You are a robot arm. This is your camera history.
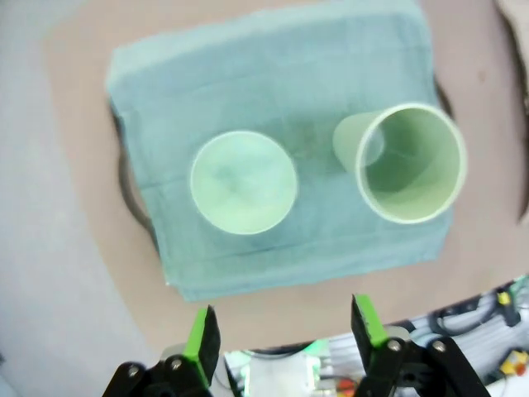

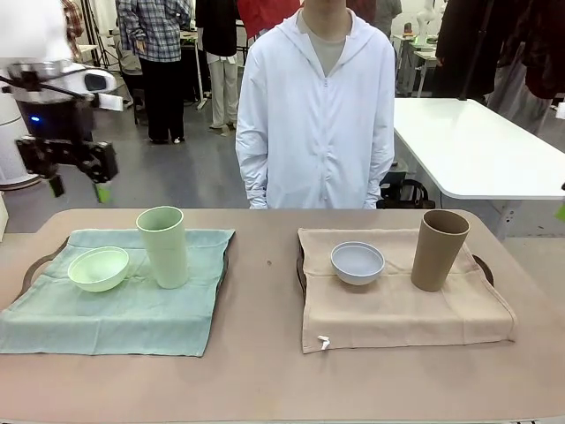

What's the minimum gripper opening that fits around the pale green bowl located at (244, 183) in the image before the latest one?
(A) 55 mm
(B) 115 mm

(B)

